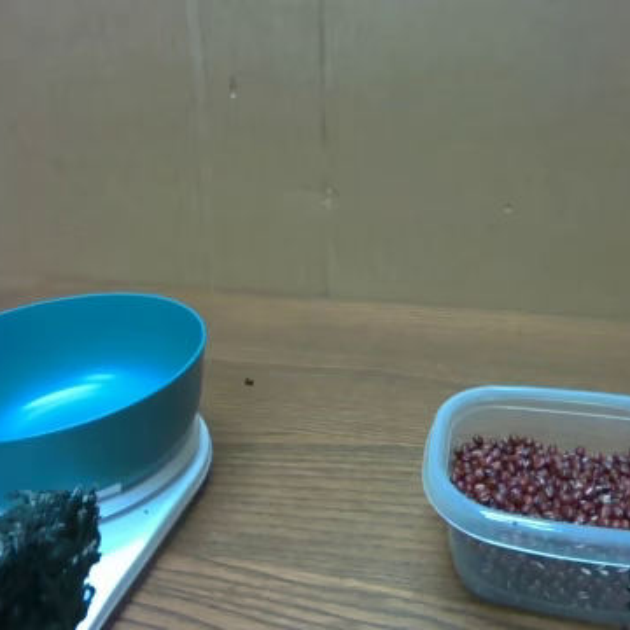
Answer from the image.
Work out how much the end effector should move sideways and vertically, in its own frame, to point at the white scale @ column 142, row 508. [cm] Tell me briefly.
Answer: It's 13.4 centimeters left and 16.2 centimeters down.
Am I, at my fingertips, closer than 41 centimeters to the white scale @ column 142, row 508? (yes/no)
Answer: yes
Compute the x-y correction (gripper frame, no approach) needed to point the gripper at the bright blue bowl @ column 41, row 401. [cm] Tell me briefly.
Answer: Move 22.7 centimeters left and 14.1 centimeters down.
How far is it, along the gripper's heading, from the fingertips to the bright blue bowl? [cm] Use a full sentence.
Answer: Measured along the approach axis, the fingertips are short of the bright blue bowl by 24.6 centimeters.
